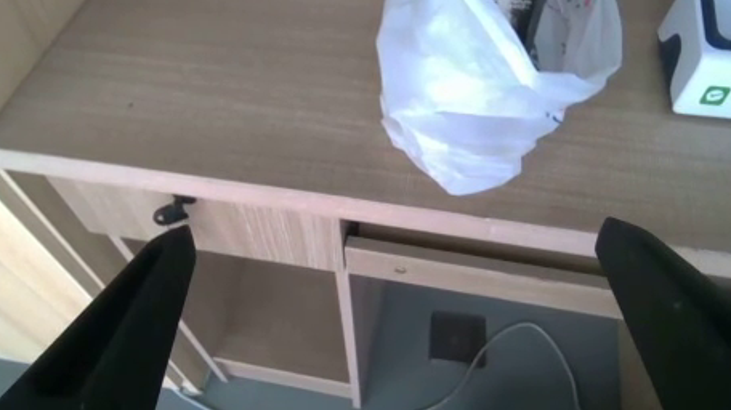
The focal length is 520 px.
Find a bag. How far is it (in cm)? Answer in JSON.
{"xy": [489, 77], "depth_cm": 32.2}
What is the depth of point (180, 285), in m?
0.120
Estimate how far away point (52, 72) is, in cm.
50.8
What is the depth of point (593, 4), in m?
0.468
